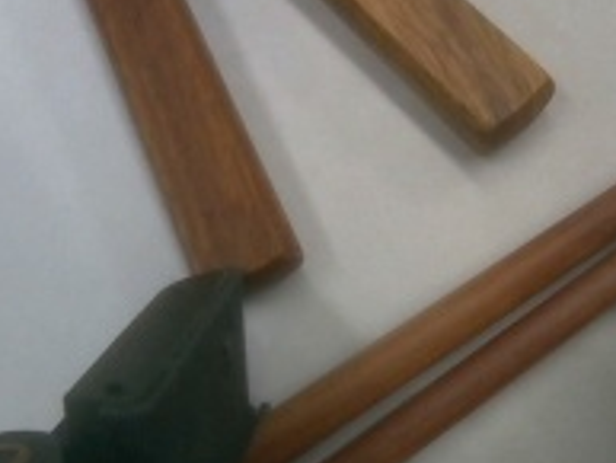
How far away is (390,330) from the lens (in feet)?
0.35

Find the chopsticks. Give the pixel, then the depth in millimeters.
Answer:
[544,282], 104 millimeters

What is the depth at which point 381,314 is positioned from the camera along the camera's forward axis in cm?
10.8

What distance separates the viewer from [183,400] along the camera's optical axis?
0.07 meters

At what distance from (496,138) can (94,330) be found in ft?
0.23

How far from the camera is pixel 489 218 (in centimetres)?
10.9

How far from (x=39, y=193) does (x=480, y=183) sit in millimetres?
72

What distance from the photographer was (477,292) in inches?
4.13

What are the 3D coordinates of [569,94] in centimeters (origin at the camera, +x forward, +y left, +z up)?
(11.3, -4.4, 2.3)

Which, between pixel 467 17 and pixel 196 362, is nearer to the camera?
pixel 196 362

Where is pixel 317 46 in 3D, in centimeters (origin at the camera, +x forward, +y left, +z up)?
(12.1, -0.2, 3.2)

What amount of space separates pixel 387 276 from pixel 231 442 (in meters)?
0.04

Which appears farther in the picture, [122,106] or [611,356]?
[122,106]

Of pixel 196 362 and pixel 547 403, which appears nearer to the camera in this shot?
pixel 196 362

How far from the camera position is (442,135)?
11.4 centimetres

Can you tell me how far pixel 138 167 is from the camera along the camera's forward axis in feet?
0.39

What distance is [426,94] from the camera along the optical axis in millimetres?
109

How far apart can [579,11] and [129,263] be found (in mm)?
87
